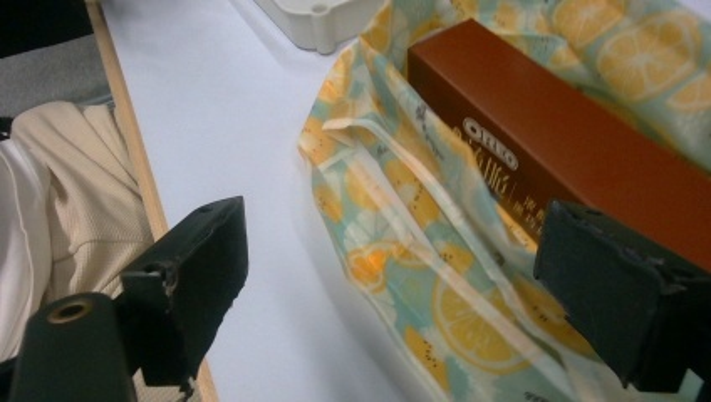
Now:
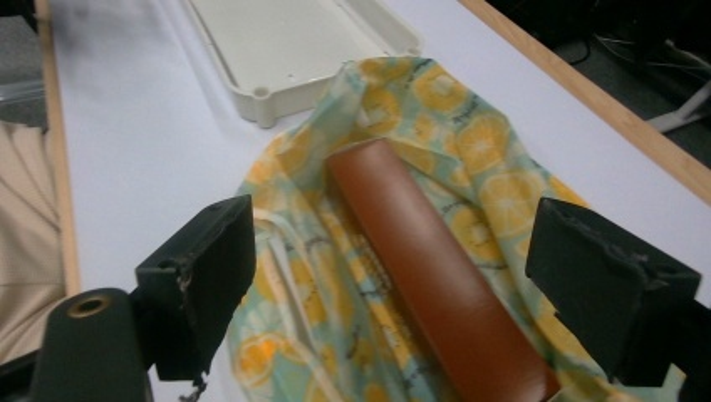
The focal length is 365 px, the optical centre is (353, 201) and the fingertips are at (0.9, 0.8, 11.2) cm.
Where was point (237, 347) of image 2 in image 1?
[345, 256]
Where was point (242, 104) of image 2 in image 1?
[300, 29]
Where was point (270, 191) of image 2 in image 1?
[349, 100]
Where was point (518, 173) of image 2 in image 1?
[654, 18]
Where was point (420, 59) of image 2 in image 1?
out of view
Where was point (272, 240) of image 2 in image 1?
[357, 154]
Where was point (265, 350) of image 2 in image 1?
[374, 262]
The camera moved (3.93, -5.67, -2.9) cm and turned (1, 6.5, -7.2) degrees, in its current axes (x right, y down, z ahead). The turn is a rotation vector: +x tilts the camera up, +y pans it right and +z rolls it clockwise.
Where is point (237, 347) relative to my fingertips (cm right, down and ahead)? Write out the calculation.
In image 1: (345, 256)
Lens distortion: small
With the camera's turn undone = (345, 256) rotated by (-1, -6.5, 7.2) degrees = (296, 259)
Shift in y = 259 - 347 = -88 px
Pixels from centre = 259 - 201 = 58 px
Depth = (focal length * move down - pixels from centre * move ahead) / shift = (365 * (-5.67) - 58 * (-2.9)) / (-88) = (-2069.55 - (-168.2)) / (-88) = -1901.35 / (-88) = 21.6 cm
Right of the camera = (x - centre x) * depth / focal length = (237 - 353) * 21.6 / 365 = -6.9 cm
Down from the camera = (y - centre y) * depth / focal length = (347 - 201) * 21.6 / 365 = 8.6 cm
From the fingertips = (right, down, depth) - fingertips = (-6.9, 8.6, 21.6) - (0.9, 0.8, 11.2) = (-7.8, 7.8, 10.4) cm
Would the fingertips close on that exact spot? no
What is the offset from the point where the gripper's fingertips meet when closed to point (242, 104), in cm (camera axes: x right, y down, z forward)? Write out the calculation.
In image 1: (300, 29)
Lens distortion: small
With the camera's turn undone = (300, 29) rotated by (-1, -6.5, 7.2) degrees = (280, 25)
Shift in y = 25 - 104 = -79 px
Pixels from centre = 25 - 201 = -176 px
Depth = (focal length * move down - pixels from centre * move ahead) / shift = (365 * (-5.67) - (-176) * (-2.9)) / (-79) = (-2069.55 - 510.4) / (-79) = -2579.95 / (-79) = 32.7 cm
Right of the camera = (x - centre x) * depth / focal length = (242 - 353) * 32.7 / 365 = -9.9 cm
Down from the camera = (y - centre y) * depth / focal length = (104 - 201) * 32.7 / 365 = -8.7 cm
From the fingertips = (right, down, depth) - fingertips = (-9.9, -8.7, 32.7) - (0.9, 0.8, 11.2) = (-10.8, -9.5, 21.5) cm
Would the fingertips close on that exact spot? no
